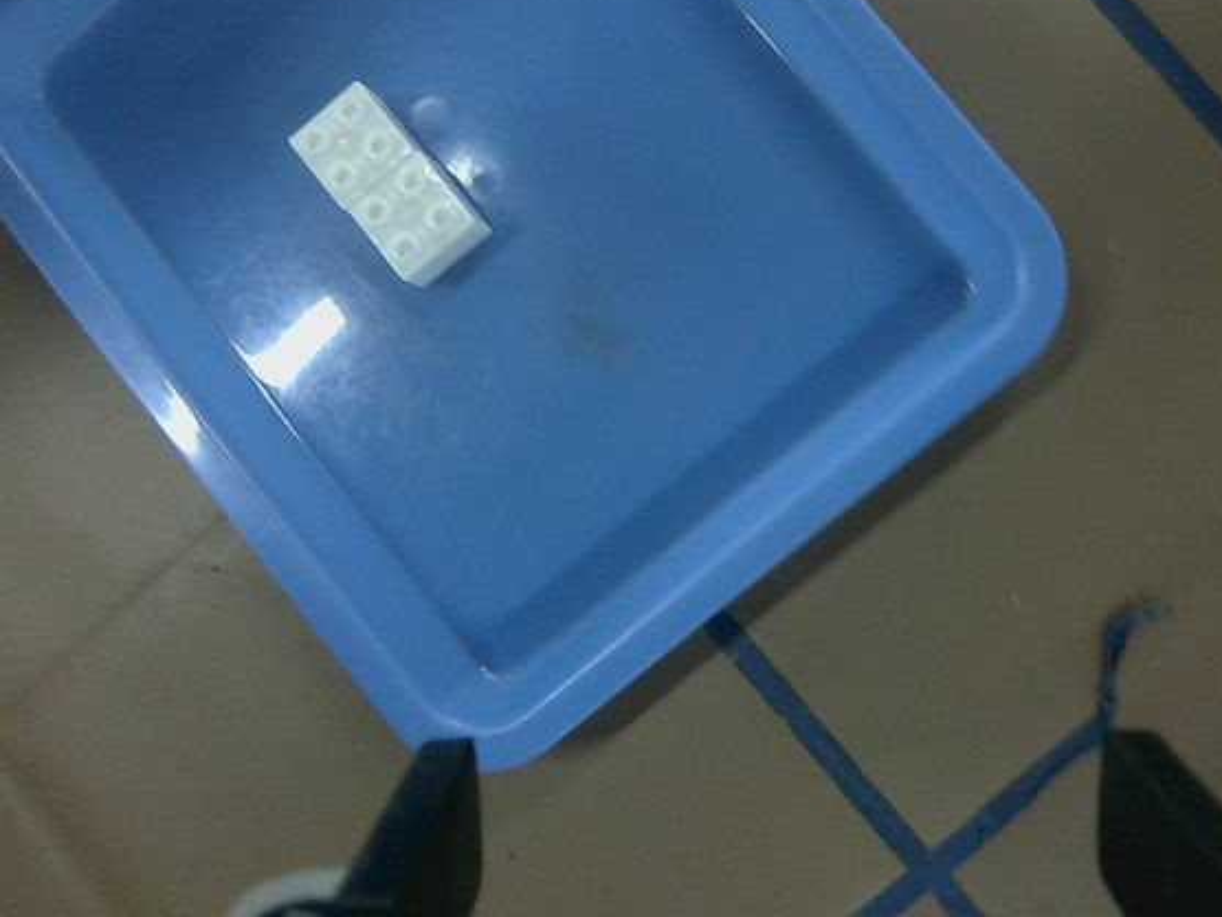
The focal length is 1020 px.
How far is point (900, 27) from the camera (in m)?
0.348
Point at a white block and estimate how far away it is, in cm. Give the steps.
Location: (354, 146)
Edge pixels: (324, 110), (454, 261)
Apparent size = √((454 - 324)² + (261 - 110)²) = 199 px
Physical size ≈ 6.6 cm
Depth = focal length × physical size / apparent size = 1020 × 6.6 / 199 = 33.8 cm
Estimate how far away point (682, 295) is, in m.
0.352
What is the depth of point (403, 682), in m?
0.332
